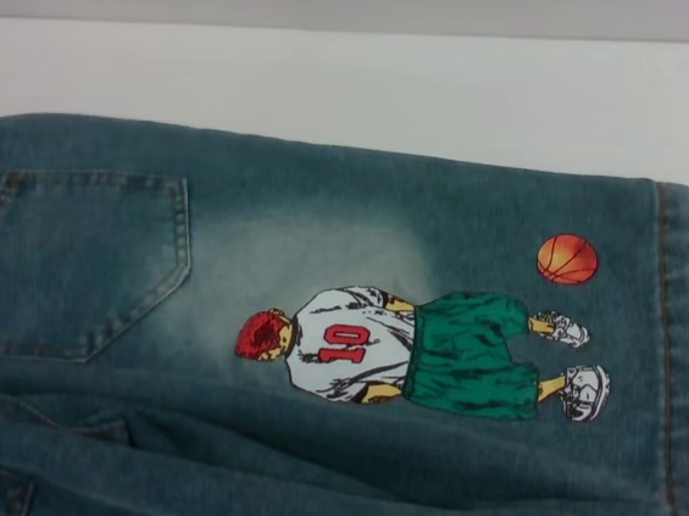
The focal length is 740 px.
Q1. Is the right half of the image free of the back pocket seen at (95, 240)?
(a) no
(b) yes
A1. b

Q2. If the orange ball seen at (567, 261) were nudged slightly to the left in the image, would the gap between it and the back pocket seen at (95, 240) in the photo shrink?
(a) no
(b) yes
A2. b

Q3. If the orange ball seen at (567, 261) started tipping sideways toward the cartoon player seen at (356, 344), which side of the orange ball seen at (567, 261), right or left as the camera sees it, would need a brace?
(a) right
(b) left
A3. b

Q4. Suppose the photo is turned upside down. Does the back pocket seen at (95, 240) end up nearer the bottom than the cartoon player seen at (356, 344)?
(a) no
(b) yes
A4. b

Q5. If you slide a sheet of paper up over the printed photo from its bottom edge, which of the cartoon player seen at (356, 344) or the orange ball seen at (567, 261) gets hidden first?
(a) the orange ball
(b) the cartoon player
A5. b

